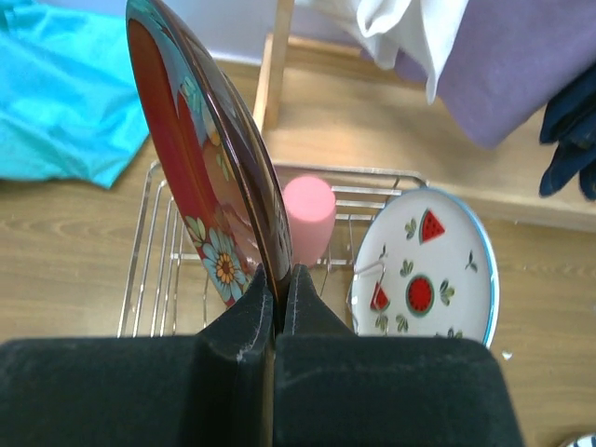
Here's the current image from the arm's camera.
### If you measured straight from pixel (440, 289) to pixel (196, 73) with a ruler, what would you get?
1. 29.1 centimetres 2. 47.3 centimetres 3. 76.9 centimetres
1.

### If you measured straight from pixel (267, 250) to pixel (576, 408) with a ruler, what would you get?
1. 28.2 centimetres 2. 103.3 centimetres 3. 54.0 centimetres
3.

### If you measured straight from pixel (318, 195) to pixel (535, 201) with a ruler, what would you get?
1. 5.1 centimetres 2. 33.3 centimetres 3. 9.6 centimetres 4. 17.9 centimetres
2.

### Which is further off, pixel (196, 73) or pixel (576, 408)?
1. pixel (576, 408) 2. pixel (196, 73)
1.

### Tell me the distance between the camera and pixel (536, 409).
1. 44.4 centimetres 2. 96.2 centimetres
1.

